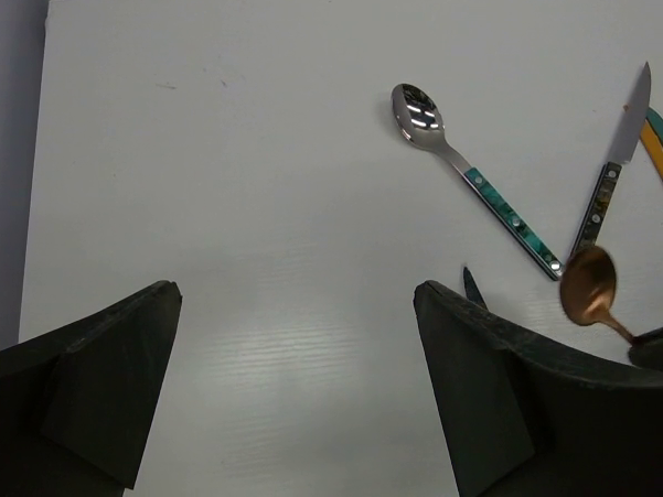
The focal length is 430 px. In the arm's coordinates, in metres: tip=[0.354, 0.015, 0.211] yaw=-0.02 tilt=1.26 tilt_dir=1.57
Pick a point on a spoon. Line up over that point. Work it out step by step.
Spoon: at (416, 114)
Spot straight below the gripper: (319, 352)
Offset right in the image ≈ 0.087 m
Offset up in the image ≈ 0.196 m
Image right, in the arm's axes = (cos(yaw), sin(yaw)) = (cos(-0.02), sin(-0.02)) = (1.000, -0.020)
Image up, in the arm's axes = (-sin(yaw), cos(yaw)) = (0.020, 1.000)
Move = offset right · image right + offset up · image up = 0.087 · (1.000, -0.020) + 0.196 · (0.020, 1.000) = (0.091, 0.194) m
New position = tip + move = (0.354, 0.015) + (0.091, 0.194) = (0.445, 0.209) m
Length of the move = √(0.091² + 0.194²) = 0.214 m
Lined up before the move (within 0.02 m)? 0.214 ≥ 0.02, so no
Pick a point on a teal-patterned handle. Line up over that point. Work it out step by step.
Teal-patterned handle: at (528, 240)
Spot straight below the gripper: (319, 352)
Offset right in the image ≈ 0.170 m
Offset up in the image ≈ 0.083 m
Image right, in the arm's axes = (cos(yaw), sin(yaw)) = (cos(-0.02), sin(-0.02)) = (1.000, -0.020)
Image up, in the arm's axes = (-sin(yaw), cos(yaw)) = (0.020, 1.000)
Move = offset right · image right + offset up · image up = 0.170 · (1.000, -0.020) + 0.083 · (0.020, 1.000) = (0.172, 0.080) m
New position = tip + move = (0.354, 0.015) + (0.172, 0.080) = (0.526, 0.095) m
Length of the move = √(0.172² + 0.080²) = 0.190 m
Lined up before the move (within 0.02 m)? 0.190 ≥ 0.02, so no
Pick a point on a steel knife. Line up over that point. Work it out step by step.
Steel knife: at (627, 133)
Spot straight below the gripper: (319, 352)
Offset right in the image ≈ 0.276 m
Offset up in the image ≈ 0.185 m
Image right, in the arm's axes = (cos(yaw), sin(yaw)) = (cos(-0.02), sin(-0.02)) = (1.000, -0.020)
Image up, in the arm's axes = (-sin(yaw), cos(yaw)) = (0.020, 1.000)
Move = offset right · image right + offset up · image up = 0.276 · (1.000, -0.020) + 0.185 · (0.020, 1.000) = (0.280, 0.179) m
New position = tip + move = (0.354, 0.015) + (0.280, 0.179) = (0.634, 0.194) m
Length of the move = √(0.280² + 0.179²) = 0.332 m
Lined up before the move (within 0.02 m)? 0.332 ≥ 0.02, so no
